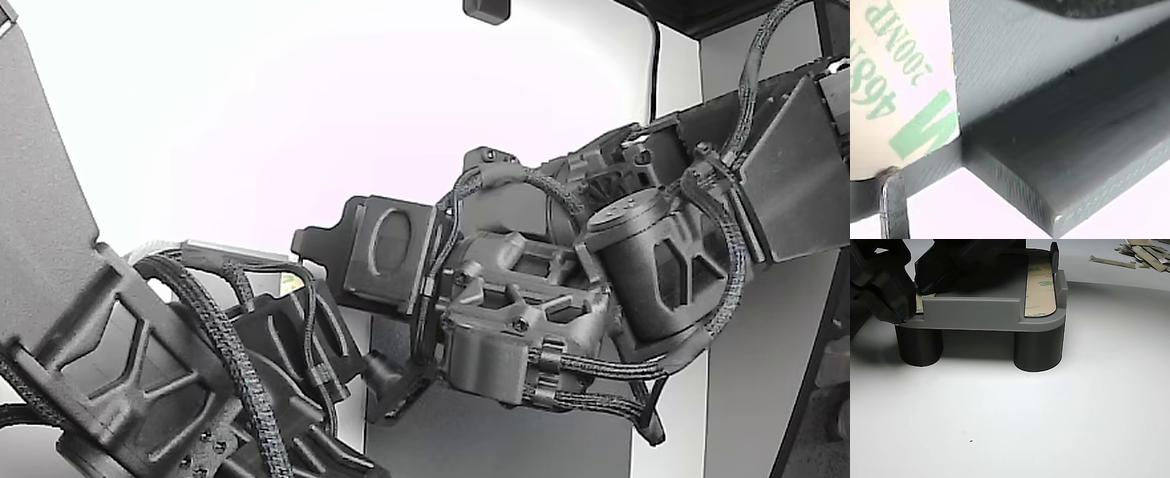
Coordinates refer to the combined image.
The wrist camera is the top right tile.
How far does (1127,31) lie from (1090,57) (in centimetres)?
1.0

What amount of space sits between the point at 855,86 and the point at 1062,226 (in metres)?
0.04

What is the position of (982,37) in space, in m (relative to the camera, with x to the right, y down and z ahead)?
(-0.004, -0.012, 0.112)

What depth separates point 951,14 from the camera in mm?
104

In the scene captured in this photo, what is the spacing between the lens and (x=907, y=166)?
0.11m

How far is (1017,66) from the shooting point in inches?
4.75

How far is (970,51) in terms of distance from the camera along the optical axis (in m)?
0.11

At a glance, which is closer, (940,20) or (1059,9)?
(1059,9)

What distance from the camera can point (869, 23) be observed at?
92 millimetres

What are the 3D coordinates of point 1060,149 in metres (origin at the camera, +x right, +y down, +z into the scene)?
(0.008, 0.005, 0.117)

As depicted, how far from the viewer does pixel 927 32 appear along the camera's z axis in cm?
10.0

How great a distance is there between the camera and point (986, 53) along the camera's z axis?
0.374 feet

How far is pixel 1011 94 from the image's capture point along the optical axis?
0.12 m

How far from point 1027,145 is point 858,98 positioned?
30mm

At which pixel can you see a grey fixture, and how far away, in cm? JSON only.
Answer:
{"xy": [1132, 113], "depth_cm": 12.4}

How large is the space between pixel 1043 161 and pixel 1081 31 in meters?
0.03

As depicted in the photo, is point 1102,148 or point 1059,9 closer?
point 1059,9
